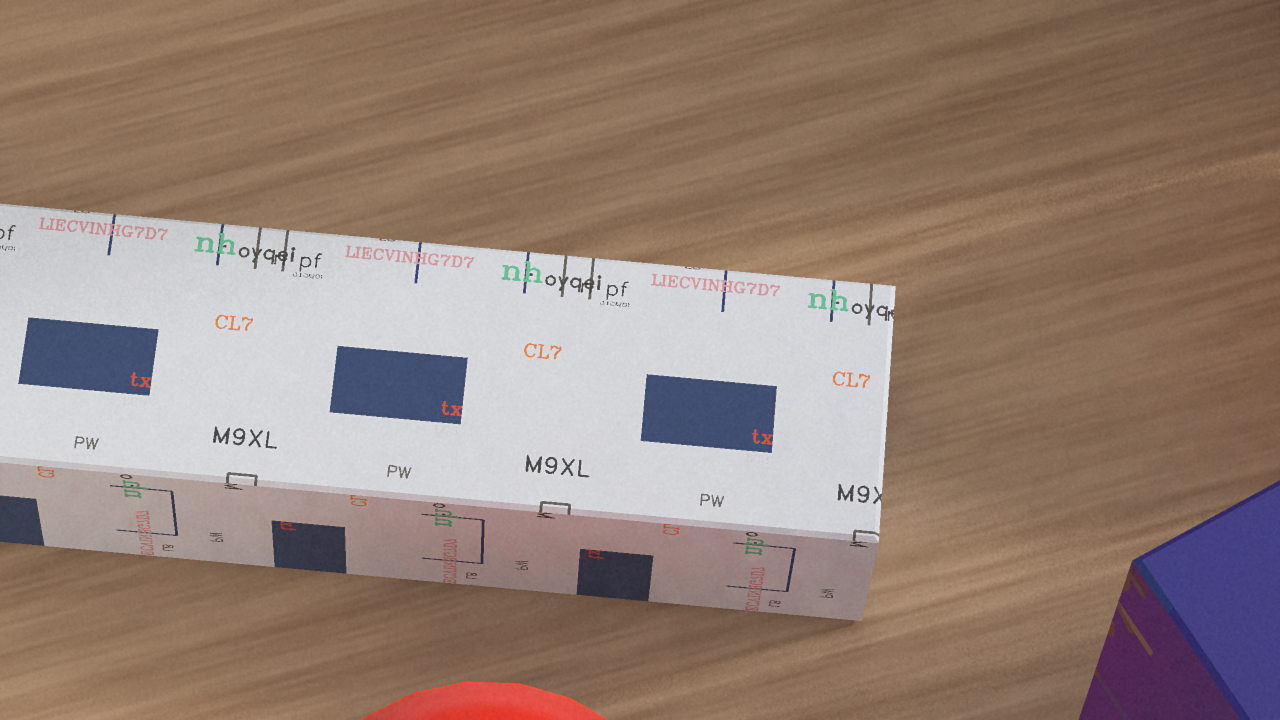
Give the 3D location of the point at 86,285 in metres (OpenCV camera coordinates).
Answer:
(-0.091, -0.012, 0.797)

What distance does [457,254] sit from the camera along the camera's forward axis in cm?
80.2

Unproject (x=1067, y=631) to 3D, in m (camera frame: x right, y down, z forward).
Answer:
(0.072, 0.046, 0.815)

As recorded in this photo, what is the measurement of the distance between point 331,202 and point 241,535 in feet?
0.235

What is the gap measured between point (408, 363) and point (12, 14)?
0.379ft

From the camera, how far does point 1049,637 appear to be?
32.06 inches

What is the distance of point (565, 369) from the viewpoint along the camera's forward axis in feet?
2.605

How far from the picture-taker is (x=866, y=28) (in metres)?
0.864

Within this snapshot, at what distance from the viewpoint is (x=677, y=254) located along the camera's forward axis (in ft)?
2.765

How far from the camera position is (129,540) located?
0.808 meters

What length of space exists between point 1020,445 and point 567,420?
87 mm

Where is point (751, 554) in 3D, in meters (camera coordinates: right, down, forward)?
(0.018, 0.032, 0.792)

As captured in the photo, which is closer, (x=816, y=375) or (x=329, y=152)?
(x=816, y=375)

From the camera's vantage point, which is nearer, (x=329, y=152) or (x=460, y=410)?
(x=460, y=410)

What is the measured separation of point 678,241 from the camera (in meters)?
0.844

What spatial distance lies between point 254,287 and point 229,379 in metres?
0.017

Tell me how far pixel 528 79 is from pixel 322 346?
0.278 ft

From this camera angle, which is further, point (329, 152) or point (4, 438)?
point (329, 152)

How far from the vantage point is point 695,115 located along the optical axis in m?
0.855

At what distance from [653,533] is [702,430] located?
1.9cm

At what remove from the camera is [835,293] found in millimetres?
802
